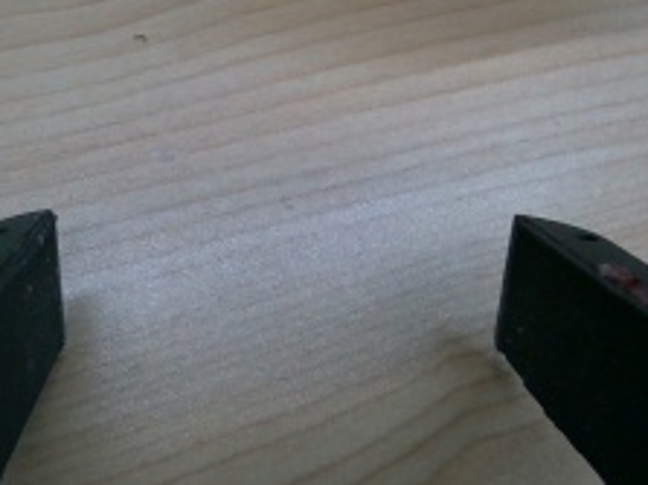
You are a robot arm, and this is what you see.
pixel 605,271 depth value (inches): 3.1
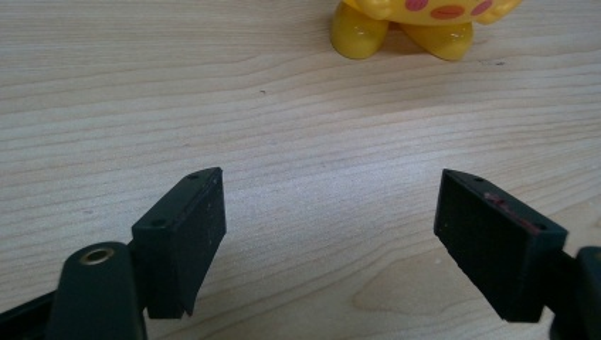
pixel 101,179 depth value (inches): 4.8
